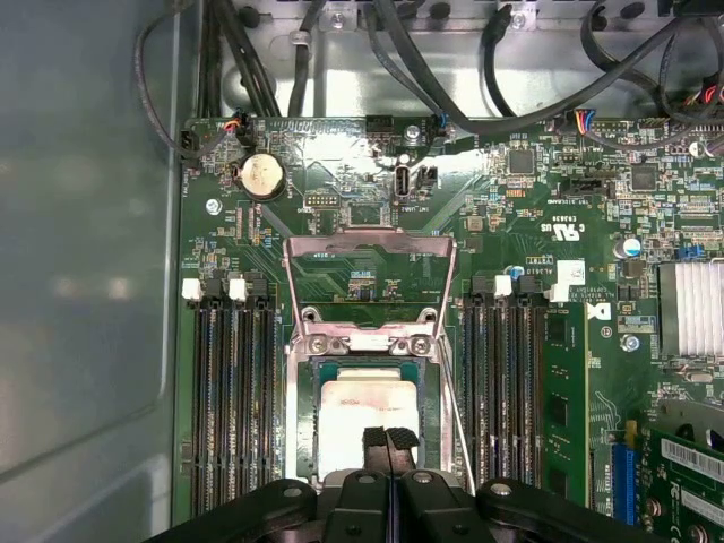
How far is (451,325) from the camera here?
0.208 m

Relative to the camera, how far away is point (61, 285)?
0.442 ft

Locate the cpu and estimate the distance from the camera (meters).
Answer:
(364, 408), 0.198 meters

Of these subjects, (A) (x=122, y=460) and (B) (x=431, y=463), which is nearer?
(A) (x=122, y=460)

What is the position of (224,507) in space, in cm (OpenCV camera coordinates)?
(-3.0, 5.1, 9.8)

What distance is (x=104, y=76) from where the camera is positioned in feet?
0.510

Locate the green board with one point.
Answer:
(341, 170)

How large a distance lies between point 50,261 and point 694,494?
0.747 feet

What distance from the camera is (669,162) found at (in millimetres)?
212

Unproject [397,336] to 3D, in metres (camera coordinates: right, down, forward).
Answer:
(0.017, 0.027, 0.204)

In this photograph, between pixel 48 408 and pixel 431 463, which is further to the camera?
pixel 431 463

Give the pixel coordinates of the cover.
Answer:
(370, 238)

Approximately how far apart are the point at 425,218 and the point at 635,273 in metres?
0.099

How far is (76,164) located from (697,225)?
259 mm

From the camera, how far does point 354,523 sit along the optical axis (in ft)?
0.301

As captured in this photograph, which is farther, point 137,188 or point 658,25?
point 658,25

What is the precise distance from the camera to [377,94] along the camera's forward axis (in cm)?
23.0

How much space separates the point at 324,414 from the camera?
0.198m

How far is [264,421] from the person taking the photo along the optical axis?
0.205 m

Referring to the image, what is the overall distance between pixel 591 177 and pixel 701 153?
56mm
